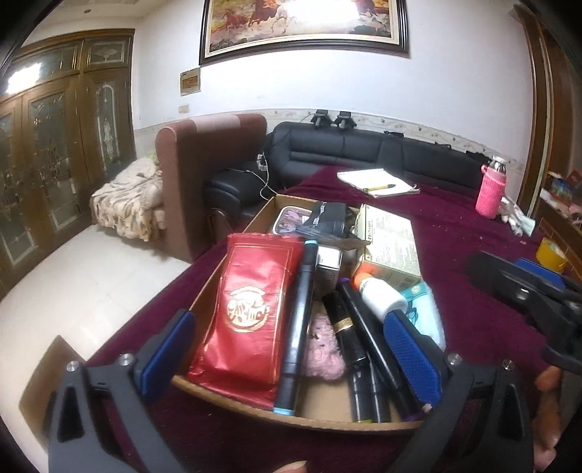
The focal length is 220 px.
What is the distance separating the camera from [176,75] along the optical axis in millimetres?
1729

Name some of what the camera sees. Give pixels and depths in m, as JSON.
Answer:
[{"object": "tin", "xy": [289, 220], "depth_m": 0.299}, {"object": "markers", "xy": [367, 342], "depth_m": 0.159}, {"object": "black pouch", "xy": [327, 218], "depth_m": 0.233}, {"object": "cardboard box", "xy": [327, 407], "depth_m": 0.136}]

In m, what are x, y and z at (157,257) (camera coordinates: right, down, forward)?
(-1.032, 0.094, 1.522)

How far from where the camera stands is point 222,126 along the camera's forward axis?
1.261 metres

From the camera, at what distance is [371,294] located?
0.590 ft

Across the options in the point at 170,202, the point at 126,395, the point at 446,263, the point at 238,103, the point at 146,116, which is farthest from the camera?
the point at 146,116

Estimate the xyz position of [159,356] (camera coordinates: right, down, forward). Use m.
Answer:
(-0.050, 0.043, 0.067)

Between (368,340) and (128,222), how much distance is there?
191.6 cm

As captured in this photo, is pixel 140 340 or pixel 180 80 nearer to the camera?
pixel 140 340

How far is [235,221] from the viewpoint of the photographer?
1336 mm

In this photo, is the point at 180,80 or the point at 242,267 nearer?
the point at 242,267

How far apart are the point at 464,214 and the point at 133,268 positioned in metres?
1.925

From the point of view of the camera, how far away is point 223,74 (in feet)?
5.312

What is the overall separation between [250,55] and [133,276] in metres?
2.085

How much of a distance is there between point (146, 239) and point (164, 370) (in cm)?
168.6

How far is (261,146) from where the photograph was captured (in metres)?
1.709

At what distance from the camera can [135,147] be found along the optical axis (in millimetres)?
2411

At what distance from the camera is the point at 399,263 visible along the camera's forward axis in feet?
0.705
